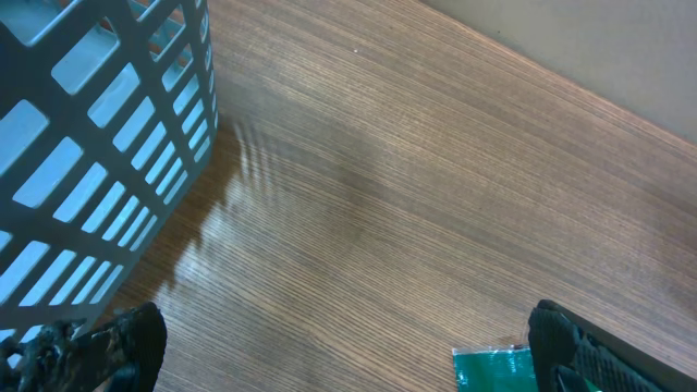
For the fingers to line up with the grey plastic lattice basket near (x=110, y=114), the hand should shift ten centimetres left.
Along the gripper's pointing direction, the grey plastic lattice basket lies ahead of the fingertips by seven centimetres.
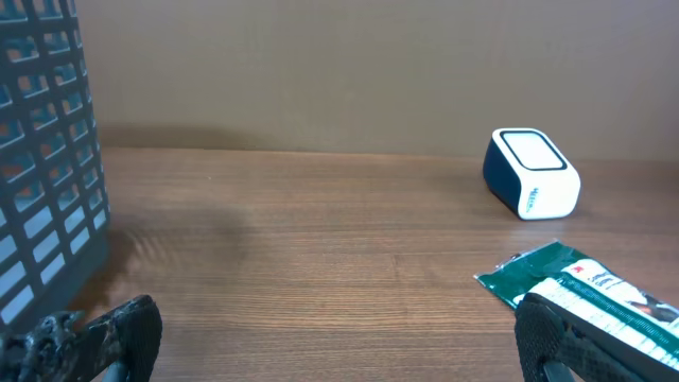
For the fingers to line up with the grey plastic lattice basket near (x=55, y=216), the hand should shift twenty-two centimetres left.
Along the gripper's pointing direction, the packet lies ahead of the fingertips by twenty-one centimetres.
